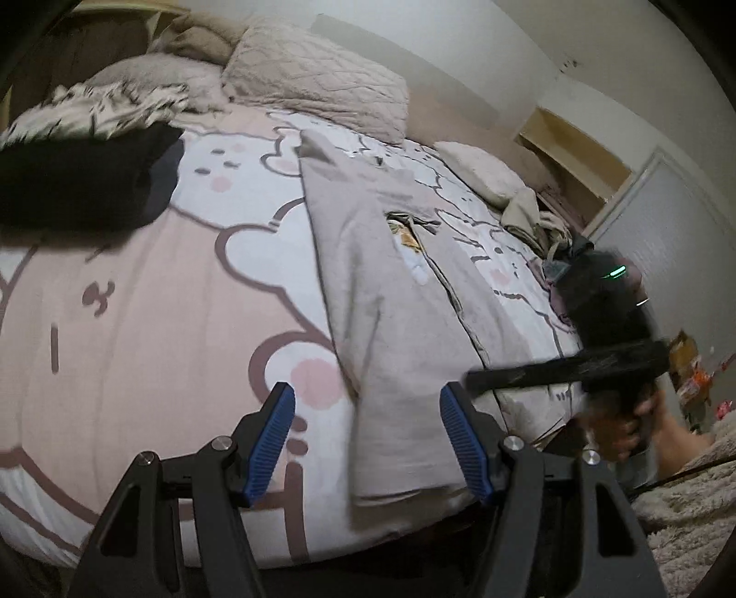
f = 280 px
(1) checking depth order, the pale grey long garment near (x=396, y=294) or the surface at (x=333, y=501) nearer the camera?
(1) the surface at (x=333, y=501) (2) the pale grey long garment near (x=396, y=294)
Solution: 1
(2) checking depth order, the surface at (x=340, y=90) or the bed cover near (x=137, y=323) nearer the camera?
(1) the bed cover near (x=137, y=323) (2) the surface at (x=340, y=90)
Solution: 1
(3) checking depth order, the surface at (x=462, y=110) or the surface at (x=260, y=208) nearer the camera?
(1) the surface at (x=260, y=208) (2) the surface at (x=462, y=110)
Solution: 1
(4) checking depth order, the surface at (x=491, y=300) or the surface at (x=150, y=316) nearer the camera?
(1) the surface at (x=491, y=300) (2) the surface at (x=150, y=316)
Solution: 2
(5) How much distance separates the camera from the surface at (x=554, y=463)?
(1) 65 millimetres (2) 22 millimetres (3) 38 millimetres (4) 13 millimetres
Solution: 1
